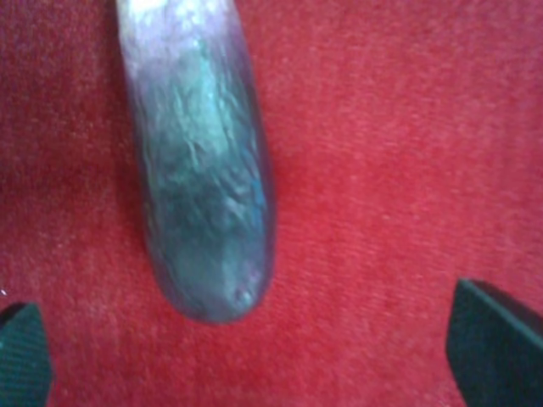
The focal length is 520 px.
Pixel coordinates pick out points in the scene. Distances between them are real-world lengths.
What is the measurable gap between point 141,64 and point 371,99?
8.3 centimetres

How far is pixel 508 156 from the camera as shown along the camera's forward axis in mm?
198

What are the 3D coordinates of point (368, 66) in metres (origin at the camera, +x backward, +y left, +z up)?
(-0.186, -0.033, 0.053)

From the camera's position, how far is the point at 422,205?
7.82 inches

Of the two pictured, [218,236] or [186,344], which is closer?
[218,236]

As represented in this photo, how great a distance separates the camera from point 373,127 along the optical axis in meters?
0.19

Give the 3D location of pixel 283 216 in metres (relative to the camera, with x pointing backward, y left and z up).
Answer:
(-0.194, -0.003, -0.001)

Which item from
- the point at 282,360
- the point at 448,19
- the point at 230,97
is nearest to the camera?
the point at 230,97

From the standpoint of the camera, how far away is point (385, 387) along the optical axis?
0.701 ft

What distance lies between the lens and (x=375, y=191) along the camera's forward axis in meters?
0.20

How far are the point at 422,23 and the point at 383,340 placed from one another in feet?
0.40

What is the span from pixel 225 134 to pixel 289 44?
54mm

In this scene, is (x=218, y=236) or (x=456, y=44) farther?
(x=456, y=44)

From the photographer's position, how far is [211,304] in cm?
15.8

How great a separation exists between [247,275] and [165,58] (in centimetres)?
6.6

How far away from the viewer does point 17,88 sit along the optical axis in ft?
0.58

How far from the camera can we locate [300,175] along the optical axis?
19.1 centimetres

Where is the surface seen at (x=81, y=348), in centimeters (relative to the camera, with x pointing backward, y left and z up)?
(-19.7, 7.3, -5.0)

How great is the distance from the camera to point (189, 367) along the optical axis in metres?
0.20

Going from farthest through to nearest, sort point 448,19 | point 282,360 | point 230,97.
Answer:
1. point 282,360
2. point 448,19
3. point 230,97

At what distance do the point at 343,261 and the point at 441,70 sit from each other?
0.08 metres

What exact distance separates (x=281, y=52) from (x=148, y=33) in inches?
2.08

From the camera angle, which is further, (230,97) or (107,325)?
(107,325)
